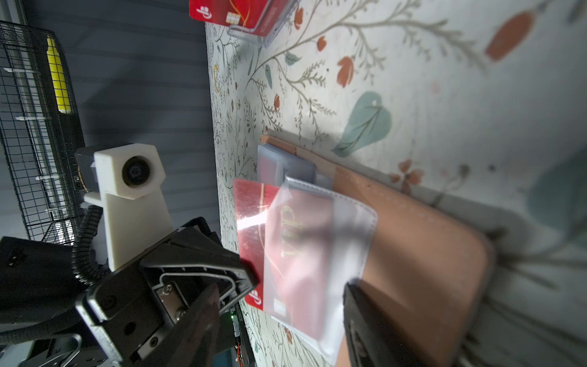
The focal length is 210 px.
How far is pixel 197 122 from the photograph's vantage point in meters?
0.604

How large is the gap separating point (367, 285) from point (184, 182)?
0.637m

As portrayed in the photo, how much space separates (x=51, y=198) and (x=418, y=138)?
2.379ft

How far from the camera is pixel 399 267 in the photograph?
2.61 inches

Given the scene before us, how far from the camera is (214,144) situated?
0.579 m

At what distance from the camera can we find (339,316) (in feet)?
0.320

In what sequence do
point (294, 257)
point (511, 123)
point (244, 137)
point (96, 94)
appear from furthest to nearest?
point (96, 94) > point (244, 137) > point (294, 257) > point (511, 123)

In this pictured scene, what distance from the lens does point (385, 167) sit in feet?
0.249

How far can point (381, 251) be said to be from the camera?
0.237 ft

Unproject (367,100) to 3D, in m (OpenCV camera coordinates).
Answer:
(0.033, -0.029, 0.080)

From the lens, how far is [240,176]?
312 millimetres

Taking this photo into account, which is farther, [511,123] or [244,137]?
[244,137]

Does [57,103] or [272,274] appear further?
[57,103]

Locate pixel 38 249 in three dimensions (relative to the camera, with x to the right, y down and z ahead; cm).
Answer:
(-19.6, 5.3, 16.4)

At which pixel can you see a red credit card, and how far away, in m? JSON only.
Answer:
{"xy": [251, 222], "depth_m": 0.115}

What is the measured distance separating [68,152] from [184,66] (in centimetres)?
32.6

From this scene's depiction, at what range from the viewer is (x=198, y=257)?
0.449 feet

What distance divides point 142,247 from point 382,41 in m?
0.194
